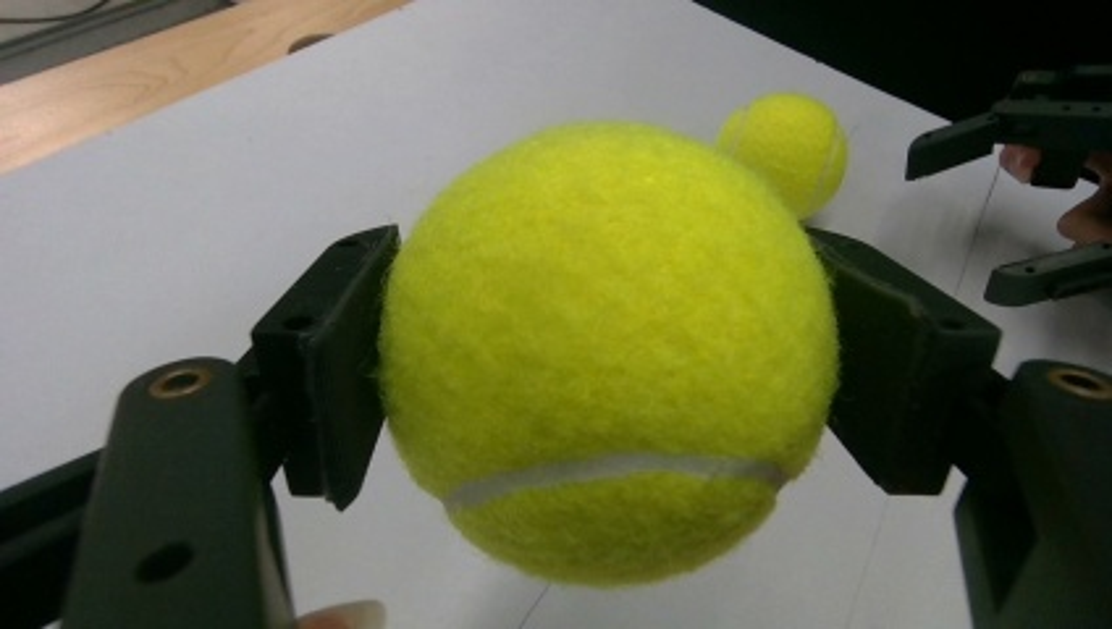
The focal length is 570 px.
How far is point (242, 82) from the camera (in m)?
0.32
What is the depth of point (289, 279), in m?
0.25
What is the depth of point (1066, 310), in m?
0.32
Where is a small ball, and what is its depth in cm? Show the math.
Position in the image: (788, 148)
Edge pixels: (746, 105), (837, 184)
Apparent size = √((837 - 746)² + (184 - 105)²) = 121 px
Actual size ≈ 5.9 cm
Depth = focal length × actual size / apparent size = 570 × 5.9 / 121 = 27.8 cm
